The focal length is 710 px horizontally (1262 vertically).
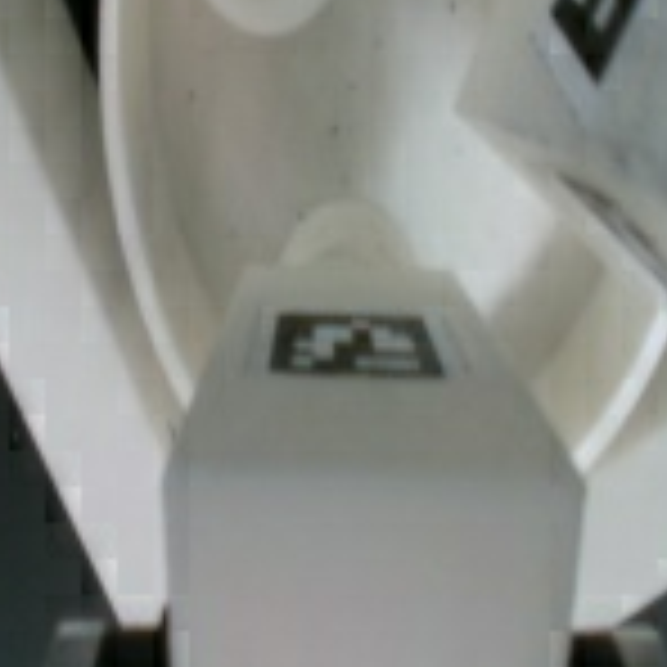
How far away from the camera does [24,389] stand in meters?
0.131

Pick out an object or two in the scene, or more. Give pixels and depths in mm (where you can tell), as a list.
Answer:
- white stool leg (358, 547)
- round seat (223, 141): 121 mm

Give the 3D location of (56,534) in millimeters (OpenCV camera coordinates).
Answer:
(-69, 28, 176)

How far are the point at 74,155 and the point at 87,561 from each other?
0.069 metres

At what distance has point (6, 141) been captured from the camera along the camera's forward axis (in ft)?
0.392

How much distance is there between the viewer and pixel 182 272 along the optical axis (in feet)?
0.392

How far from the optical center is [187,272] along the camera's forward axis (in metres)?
0.122

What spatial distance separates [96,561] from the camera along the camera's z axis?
142 millimetres

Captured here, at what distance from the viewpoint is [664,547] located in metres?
0.137

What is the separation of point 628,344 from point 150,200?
0.268ft

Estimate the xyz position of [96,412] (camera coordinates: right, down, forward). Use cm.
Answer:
(-4.5, 0.8, 13.3)

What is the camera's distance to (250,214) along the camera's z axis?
0.407 ft

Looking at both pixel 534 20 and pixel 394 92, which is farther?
pixel 394 92

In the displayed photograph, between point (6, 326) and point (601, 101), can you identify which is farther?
point (6, 326)

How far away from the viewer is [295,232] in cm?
12.5

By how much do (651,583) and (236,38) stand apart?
96 millimetres

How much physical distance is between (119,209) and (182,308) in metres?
0.016

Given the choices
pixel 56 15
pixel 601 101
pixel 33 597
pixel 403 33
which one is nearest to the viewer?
pixel 601 101
